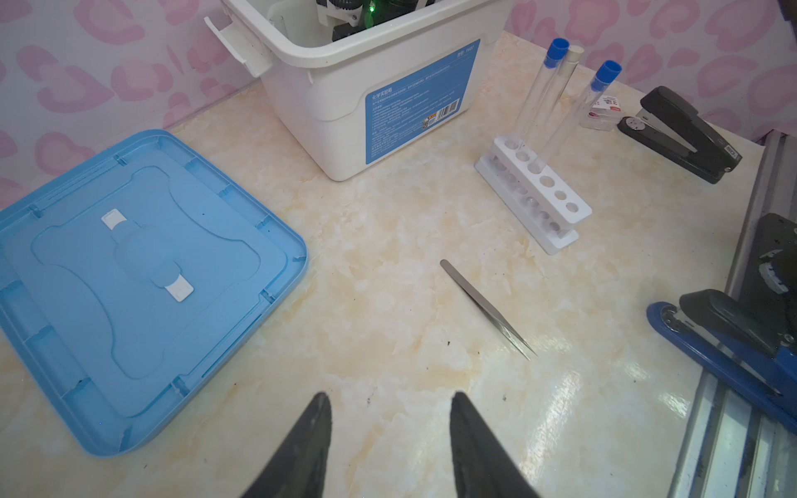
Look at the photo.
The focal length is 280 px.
Prompt: So in this frame, is the matt blue plastic lid at x=86, y=323 off to the left or the right of the gripper?
Response: Left.

Prompt: Along the horizontal axis of the image, is the matt blue plastic lid at x=86, y=323 left or right of the smooth white plastic bin at x=328, y=108?
Response: Left.

Prompt: In image coordinates, must the matt blue plastic lid at x=86, y=323 move up or down to reach the smooth white plastic bin at x=328, y=108?
Response: Up.

